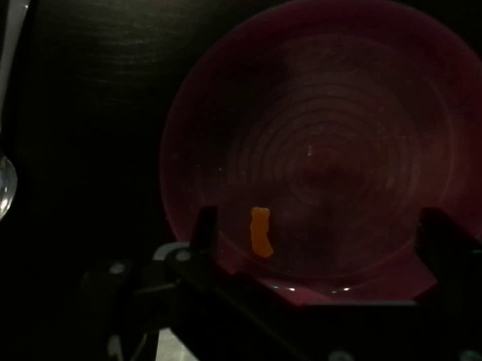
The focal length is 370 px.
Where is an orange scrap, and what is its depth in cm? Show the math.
Location: (260, 213)
Edge pixels: (259, 207), (262, 257)
Apparent size = √((262 - 259)² + (257 - 207)²) = 50 px
Actual size ≈ 3.3 cm
Depth = focal length × actual size / apparent size = 370 × 3.3 / 50 = 24.4 cm
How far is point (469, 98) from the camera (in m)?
0.20
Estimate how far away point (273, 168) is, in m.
0.22
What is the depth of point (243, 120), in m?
0.21
